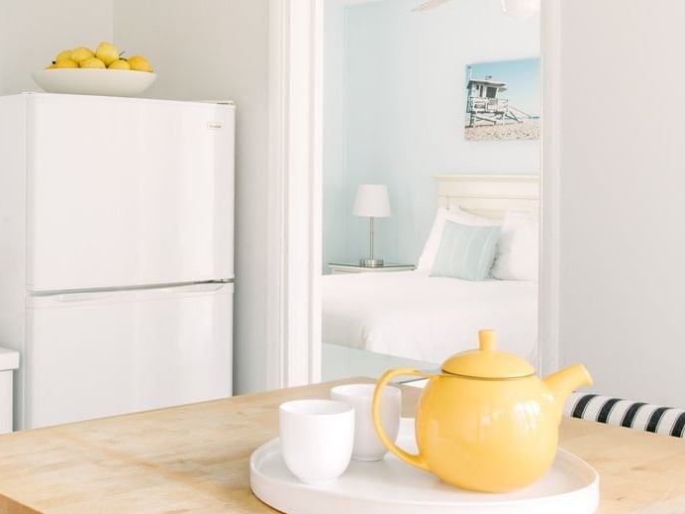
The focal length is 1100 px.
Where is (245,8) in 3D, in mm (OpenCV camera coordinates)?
(-277, -714, 3132)

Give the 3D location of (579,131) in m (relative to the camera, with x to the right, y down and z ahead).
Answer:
(0.49, -0.27, 2.39)

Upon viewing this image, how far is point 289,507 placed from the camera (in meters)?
1.24

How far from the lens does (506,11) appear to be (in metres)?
5.03

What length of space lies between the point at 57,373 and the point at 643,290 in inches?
54.1

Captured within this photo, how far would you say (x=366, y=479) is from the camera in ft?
4.35

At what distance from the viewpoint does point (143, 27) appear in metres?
3.48

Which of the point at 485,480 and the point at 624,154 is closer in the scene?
the point at 485,480

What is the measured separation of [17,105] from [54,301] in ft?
1.62

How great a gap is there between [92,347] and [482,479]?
1688 millimetres

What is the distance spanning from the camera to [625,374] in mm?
2355

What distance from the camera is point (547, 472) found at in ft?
4.58

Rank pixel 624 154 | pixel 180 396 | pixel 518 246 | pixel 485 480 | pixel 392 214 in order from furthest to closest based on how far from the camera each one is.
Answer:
1. pixel 392 214
2. pixel 518 246
3. pixel 180 396
4. pixel 624 154
5. pixel 485 480

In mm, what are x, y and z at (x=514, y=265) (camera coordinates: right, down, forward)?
(905, 41, 6117)

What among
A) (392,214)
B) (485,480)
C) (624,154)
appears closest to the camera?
(485,480)

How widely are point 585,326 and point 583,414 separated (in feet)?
1.59

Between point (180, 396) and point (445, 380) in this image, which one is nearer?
point (445, 380)

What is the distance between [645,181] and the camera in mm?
2293

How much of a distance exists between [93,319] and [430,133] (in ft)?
15.4

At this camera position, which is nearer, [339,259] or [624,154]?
[624,154]

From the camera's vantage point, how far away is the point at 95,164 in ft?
8.91

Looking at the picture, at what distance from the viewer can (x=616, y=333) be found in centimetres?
236

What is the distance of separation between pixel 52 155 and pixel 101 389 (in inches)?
24.0
